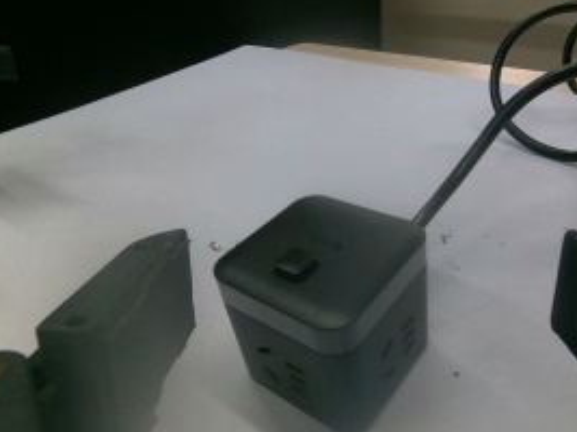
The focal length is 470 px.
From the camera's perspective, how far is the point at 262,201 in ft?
1.014

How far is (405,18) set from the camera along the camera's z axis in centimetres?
154.7

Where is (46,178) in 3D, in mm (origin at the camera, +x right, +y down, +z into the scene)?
(-195, -31, 399)

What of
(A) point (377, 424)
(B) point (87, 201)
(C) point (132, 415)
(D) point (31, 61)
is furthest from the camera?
(D) point (31, 61)

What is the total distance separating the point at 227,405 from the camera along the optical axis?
187 millimetres

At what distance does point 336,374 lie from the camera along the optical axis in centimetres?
14.7

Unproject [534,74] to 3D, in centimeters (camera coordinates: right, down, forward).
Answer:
(25.1, -14.5, 45.9)

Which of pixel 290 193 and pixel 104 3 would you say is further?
pixel 104 3

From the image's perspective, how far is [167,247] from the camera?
0.298 ft

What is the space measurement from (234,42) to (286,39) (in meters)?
0.154

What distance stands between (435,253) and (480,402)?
0.087 m

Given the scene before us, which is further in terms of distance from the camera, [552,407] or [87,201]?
[87,201]

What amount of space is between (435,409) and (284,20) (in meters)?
1.025

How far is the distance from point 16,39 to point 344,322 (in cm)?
75.1

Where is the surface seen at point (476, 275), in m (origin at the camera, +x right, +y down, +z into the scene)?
(0.090, 0.029, 0.218)

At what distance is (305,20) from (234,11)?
219mm

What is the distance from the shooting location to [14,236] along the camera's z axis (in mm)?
328

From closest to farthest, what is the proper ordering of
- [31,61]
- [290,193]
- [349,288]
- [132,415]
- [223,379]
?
[132,415] < [349,288] < [223,379] < [290,193] < [31,61]

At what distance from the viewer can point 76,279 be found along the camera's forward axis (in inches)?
10.83

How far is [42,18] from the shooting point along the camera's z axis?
73.2cm

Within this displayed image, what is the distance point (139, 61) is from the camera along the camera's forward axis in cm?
84.4

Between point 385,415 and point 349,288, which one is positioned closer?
point 349,288

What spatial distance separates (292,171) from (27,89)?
0.579 m
